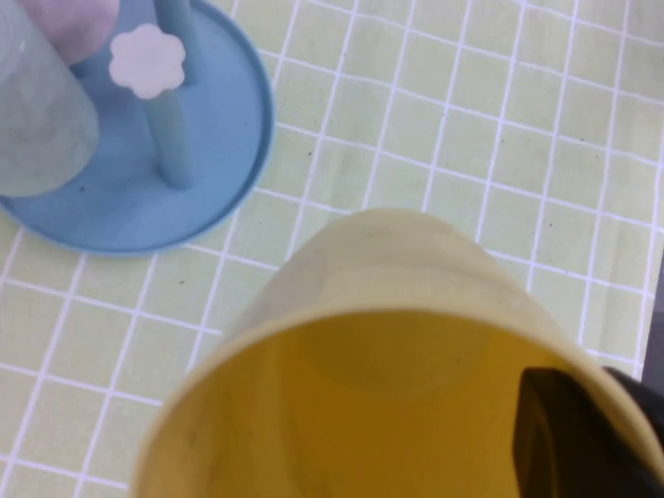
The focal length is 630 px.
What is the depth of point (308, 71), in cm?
45.0
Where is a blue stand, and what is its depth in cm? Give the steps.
Position in the image: (118, 210)
Endpoints: (88, 252), (233, 23)
Apparent span = √((233 − 88)² + (252 − 23)²) = 271 px
Real span ≈ 18.7 cm
Depth = focal length × real span / apparent span = 630 × 18.7 / 271 = 43.5 cm
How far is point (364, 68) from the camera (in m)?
0.456
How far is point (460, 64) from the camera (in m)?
0.468
